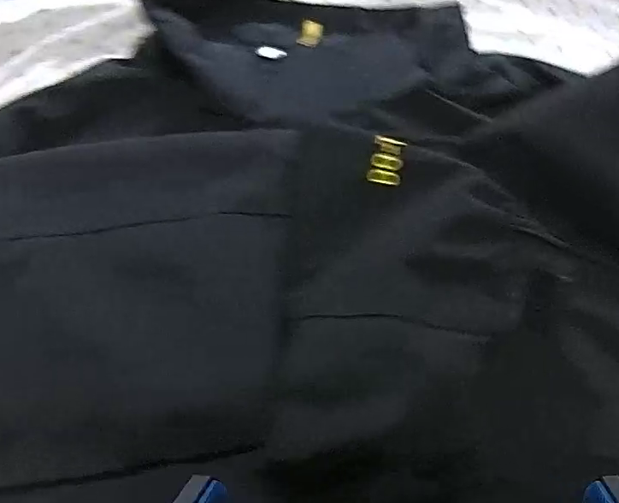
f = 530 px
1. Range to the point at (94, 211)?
around 25.5cm
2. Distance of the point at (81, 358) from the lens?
around 20.8cm
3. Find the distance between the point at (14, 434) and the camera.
around 18.4cm
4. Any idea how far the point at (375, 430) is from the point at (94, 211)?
around 17.8cm
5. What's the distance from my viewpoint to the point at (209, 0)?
around 36.3cm
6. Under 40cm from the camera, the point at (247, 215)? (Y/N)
Y
